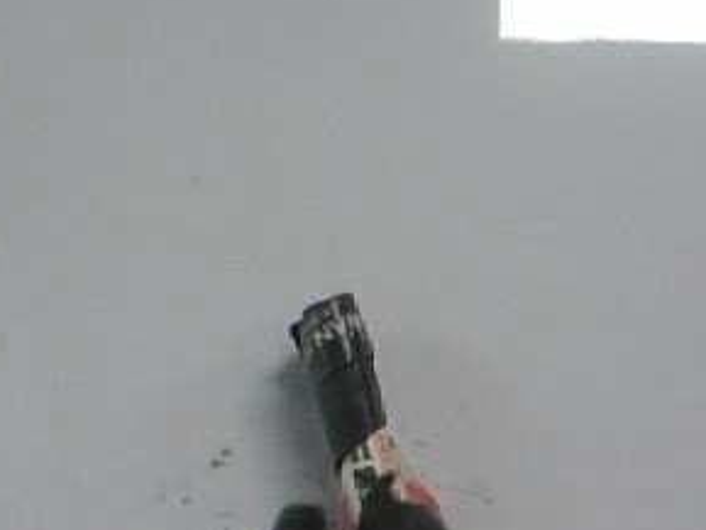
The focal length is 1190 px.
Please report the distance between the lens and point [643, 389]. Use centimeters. ~36.1 cm
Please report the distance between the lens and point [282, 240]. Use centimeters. ~37.7 cm
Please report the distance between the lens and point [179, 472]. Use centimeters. ~35.2 cm
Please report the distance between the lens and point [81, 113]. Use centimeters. ~39.2 cm
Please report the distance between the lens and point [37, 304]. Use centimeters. ~37.0 cm
